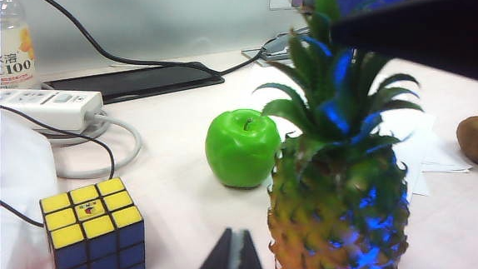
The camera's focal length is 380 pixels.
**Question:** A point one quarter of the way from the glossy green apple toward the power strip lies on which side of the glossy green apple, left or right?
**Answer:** left

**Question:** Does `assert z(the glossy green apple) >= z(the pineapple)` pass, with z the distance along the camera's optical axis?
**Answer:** yes

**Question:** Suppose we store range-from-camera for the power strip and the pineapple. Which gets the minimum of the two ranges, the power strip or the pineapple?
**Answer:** the pineapple

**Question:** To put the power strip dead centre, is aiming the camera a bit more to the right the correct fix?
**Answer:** no

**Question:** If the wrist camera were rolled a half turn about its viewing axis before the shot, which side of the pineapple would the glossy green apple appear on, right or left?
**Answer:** right

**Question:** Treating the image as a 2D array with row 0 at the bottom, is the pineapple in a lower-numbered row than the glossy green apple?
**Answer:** yes

